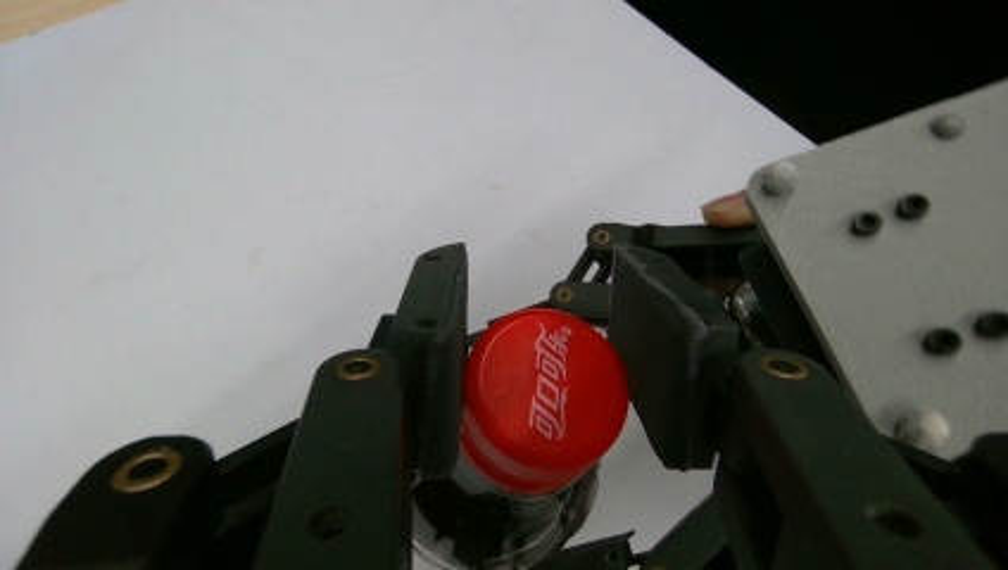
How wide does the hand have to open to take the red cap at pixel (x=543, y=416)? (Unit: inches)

1.1in

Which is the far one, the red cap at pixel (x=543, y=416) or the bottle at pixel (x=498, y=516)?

The bottle

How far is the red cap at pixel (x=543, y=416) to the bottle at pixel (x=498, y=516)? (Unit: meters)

0.061m

